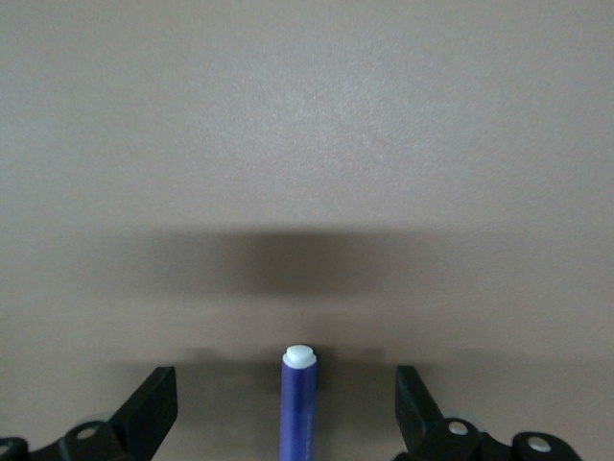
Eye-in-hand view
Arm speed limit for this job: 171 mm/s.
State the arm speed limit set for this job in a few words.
171 mm/s
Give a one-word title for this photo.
Marker
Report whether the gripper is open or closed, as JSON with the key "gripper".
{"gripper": "open"}
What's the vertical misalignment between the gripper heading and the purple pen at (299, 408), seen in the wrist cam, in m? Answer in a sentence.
It's 0.013 m down.
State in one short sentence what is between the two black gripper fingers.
A blue-purple marker-like stick with a white tip is between the gripper fingers.
